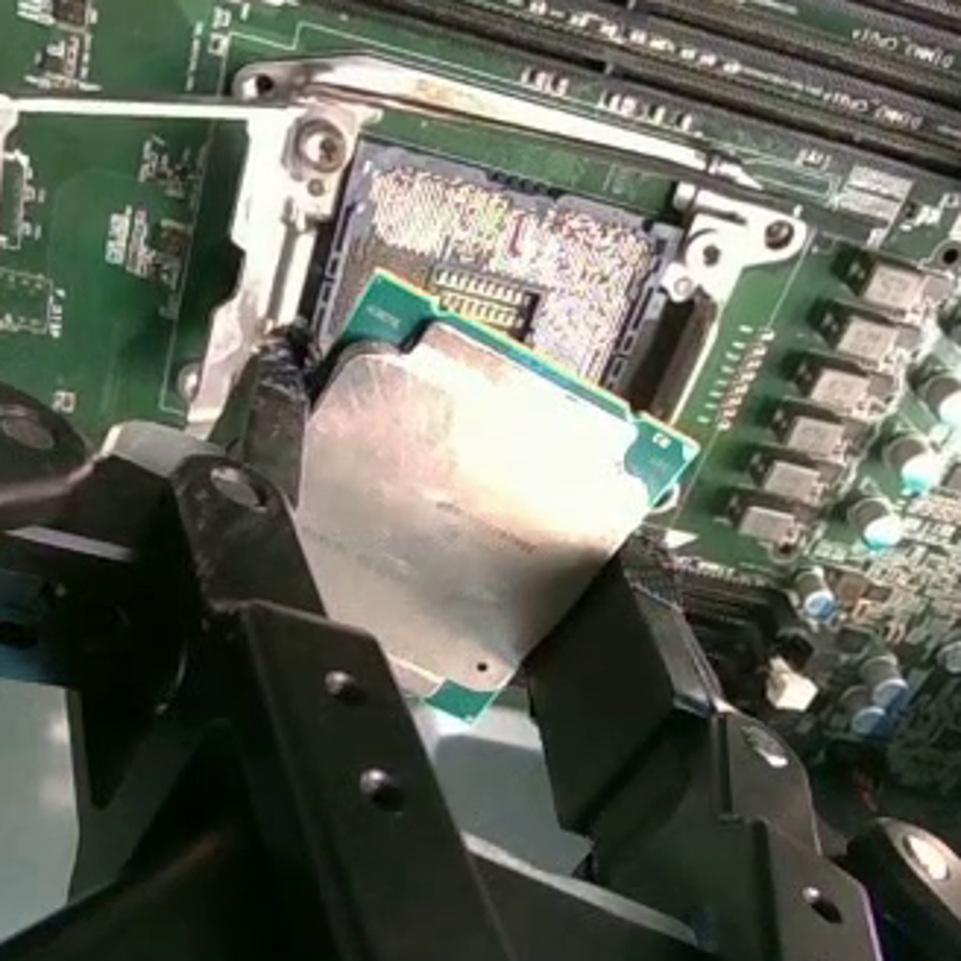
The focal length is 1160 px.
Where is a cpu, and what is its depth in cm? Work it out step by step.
Position in the image: (461, 505)
Edges: (306, 428), (587, 585)
Size in pixels = √((587 - 306)² + (585 - 428)²) = 322 px
Real size ≈ 4.1 cm
Distance = focal length · real size / size in pixels = 1160 · 4.1 / 322 = 14.8 cm
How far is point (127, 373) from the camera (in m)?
0.224
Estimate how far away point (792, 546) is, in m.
0.243
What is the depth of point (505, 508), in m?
0.142
